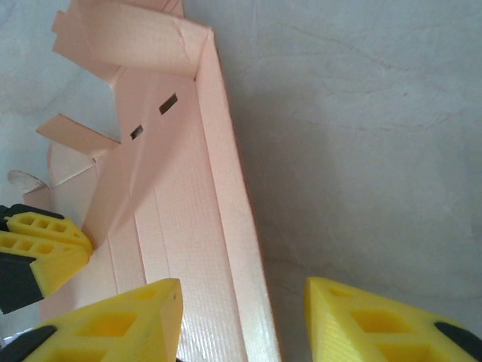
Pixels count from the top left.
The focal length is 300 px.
Q1. Does the ray from the fingers go within 5 centimeters of the paper box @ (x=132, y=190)?
A1. No.

Q2. how far ahead of the gripper tips is the paper box along its axis
[cm] Just the number.
A2. 11.4

